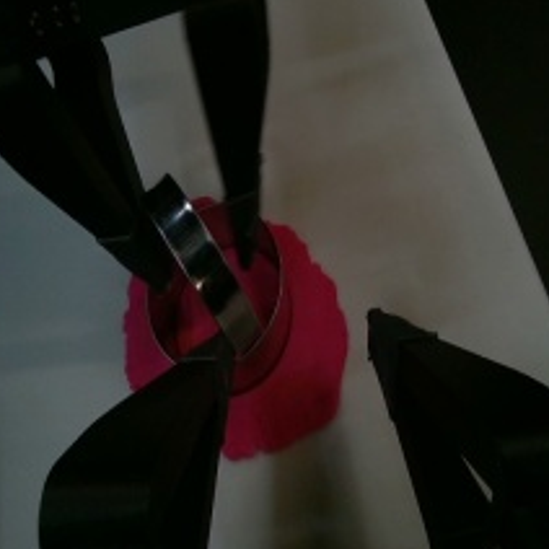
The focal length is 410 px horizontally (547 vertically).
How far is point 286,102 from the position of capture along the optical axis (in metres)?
0.238

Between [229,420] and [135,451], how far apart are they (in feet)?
0.345

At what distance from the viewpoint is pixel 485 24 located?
0.240 m

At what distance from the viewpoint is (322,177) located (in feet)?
0.722

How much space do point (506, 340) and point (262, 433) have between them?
11.8 centimetres

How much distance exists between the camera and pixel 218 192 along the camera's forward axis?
0.735 ft

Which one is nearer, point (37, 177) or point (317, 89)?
point (37, 177)

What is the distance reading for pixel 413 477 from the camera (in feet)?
0.372

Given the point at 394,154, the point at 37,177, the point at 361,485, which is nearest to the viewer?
the point at 37,177

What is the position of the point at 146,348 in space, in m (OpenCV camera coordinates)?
(-0.059, 0.026, 0.191)

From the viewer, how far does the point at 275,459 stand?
0.588 ft

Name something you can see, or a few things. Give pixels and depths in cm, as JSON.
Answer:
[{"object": "metal cutter", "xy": [192, 244], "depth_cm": 13.7}]

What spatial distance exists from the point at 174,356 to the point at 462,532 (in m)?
0.124

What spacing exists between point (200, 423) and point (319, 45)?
20.2cm

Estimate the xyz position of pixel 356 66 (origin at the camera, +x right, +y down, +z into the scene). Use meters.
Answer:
(0.049, -0.094, 0.240)

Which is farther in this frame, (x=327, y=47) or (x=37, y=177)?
(x=327, y=47)

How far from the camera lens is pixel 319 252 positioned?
0.679 ft

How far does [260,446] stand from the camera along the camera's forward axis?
178 millimetres
